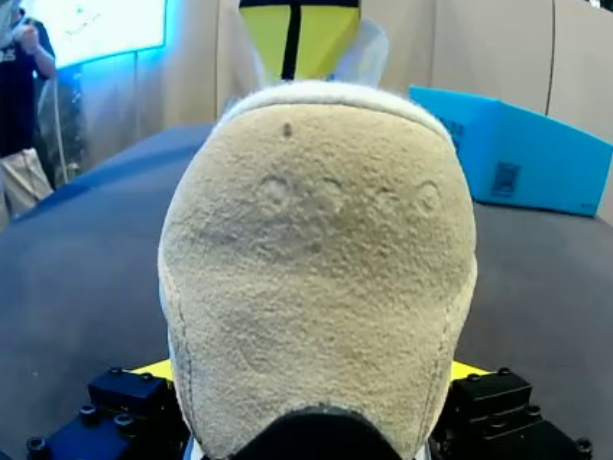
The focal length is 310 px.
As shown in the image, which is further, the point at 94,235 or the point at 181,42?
the point at 181,42

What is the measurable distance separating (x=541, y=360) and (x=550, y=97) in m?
2.05

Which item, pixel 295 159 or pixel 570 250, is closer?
pixel 295 159

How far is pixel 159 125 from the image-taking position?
1.86 meters

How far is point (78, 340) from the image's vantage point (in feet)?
0.45

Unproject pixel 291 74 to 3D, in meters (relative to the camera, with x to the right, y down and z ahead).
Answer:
(-0.006, -0.059, 0.104)

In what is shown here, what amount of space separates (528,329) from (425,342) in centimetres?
16.7

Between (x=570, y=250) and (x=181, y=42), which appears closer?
(x=570, y=250)

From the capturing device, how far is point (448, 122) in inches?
17.23

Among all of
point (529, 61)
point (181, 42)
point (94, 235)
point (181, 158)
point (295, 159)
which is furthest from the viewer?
point (181, 42)

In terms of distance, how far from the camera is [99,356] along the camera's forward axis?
0.13 metres

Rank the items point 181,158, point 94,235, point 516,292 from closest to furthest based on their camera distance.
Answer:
point 516,292 < point 94,235 < point 181,158

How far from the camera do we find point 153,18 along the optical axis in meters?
1.44

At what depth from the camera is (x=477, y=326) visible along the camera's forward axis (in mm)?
166

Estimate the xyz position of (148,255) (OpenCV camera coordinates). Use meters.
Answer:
(-0.131, 0.020, 0.227)

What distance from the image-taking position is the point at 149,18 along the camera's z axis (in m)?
1.43

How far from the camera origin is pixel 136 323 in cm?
15.9

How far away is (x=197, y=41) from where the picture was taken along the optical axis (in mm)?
1633

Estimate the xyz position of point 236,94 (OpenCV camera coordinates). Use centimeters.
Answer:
(-44.2, -85.5, 175.4)

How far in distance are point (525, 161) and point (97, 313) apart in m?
0.49

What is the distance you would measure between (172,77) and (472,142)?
1.97 meters

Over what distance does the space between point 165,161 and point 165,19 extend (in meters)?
1.73

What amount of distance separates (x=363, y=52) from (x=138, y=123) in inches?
87.38
